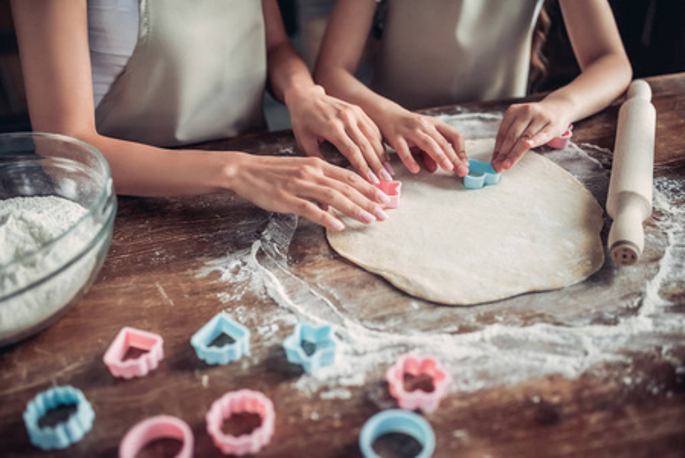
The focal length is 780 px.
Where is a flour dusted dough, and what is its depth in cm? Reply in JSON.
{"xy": [482, 232], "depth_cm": 84.7}
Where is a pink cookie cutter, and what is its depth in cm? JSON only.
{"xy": [417, 371], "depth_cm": 69.5}
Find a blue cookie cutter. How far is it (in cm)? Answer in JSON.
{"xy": [64, 426], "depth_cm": 63.6}
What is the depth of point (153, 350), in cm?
69.8
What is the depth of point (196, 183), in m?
0.888
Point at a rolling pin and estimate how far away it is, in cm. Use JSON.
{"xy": [632, 174], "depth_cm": 84.7}
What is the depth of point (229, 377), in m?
0.694
